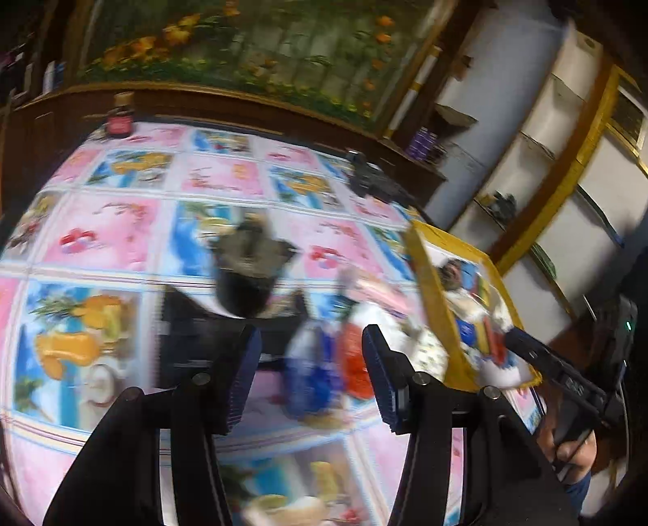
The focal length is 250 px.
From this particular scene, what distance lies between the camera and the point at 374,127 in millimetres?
1310

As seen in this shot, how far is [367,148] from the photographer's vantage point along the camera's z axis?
1.34 meters

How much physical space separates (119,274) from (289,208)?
24.3 cm

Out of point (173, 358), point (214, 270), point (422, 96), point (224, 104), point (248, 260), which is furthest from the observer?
point (422, 96)

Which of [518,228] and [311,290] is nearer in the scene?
[311,290]

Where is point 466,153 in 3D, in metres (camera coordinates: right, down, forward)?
(0.967, -0.730, 1.369)

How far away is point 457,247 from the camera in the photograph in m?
0.47

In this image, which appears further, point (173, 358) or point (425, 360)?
point (425, 360)

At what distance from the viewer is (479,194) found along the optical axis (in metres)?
1.13

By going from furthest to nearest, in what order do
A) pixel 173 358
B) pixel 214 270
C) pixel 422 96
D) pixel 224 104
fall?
pixel 422 96
pixel 224 104
pixel 214 270
pixel 173 358

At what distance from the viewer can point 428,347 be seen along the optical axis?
0.22m

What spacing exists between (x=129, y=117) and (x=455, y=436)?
678 mm

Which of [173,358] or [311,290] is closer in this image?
[173,358]

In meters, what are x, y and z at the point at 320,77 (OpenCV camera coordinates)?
(-0.006, -0.953, 1.033)

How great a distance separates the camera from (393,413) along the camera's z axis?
6.8cm

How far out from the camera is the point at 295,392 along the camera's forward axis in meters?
0.15

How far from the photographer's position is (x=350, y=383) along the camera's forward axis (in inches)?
7.14

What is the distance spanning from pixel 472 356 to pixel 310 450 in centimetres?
22.2

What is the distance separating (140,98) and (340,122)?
1010mm

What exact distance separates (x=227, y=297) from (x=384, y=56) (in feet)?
4.87

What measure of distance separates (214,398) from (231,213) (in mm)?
262

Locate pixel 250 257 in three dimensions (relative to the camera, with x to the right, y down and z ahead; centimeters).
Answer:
(-5.5, -0.4, 18.2)

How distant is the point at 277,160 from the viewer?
1.507ft
